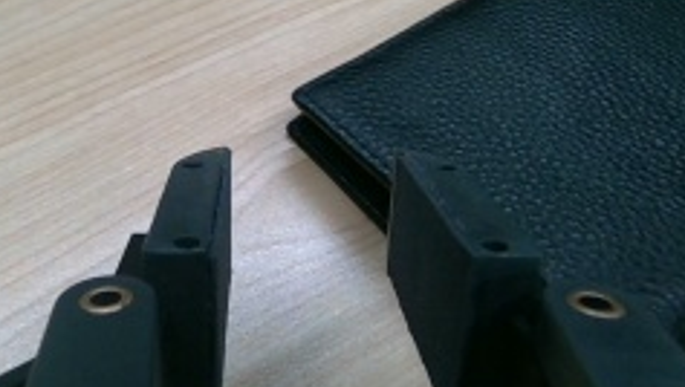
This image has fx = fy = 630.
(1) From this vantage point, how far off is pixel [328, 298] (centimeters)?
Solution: 13.5 centimeters
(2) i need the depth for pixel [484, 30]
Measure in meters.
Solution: 0.167 meters
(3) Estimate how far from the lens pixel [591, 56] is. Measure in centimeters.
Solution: 16.5 centimeters
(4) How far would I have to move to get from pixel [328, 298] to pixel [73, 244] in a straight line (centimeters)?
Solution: 5.7 centimeters
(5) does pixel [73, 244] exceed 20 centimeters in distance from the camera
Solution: no
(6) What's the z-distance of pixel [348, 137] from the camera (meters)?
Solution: 0.141 meters
